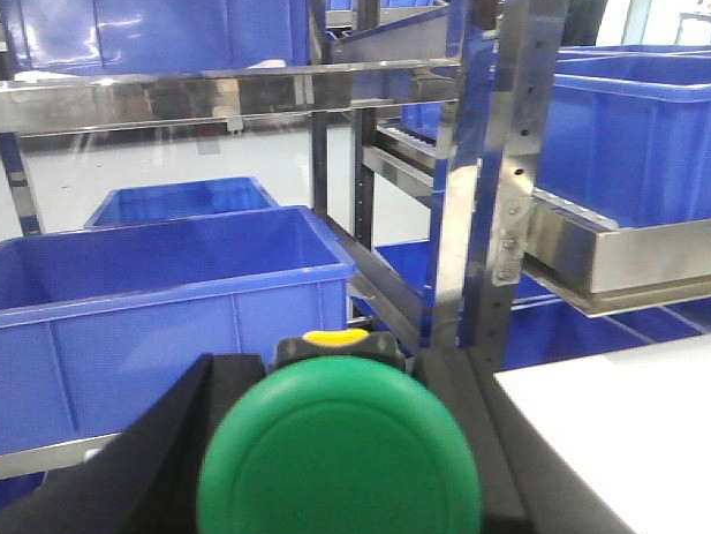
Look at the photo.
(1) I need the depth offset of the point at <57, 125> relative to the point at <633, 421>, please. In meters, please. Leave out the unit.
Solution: -0.136
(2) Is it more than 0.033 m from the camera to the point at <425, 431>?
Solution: Yes
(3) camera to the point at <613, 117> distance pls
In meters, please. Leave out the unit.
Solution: 0.680
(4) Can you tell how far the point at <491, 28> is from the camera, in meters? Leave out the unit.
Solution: 0.567
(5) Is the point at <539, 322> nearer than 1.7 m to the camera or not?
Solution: Yes
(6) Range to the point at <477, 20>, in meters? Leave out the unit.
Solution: 0.561
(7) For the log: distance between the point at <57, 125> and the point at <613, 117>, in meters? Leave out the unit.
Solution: 0.599
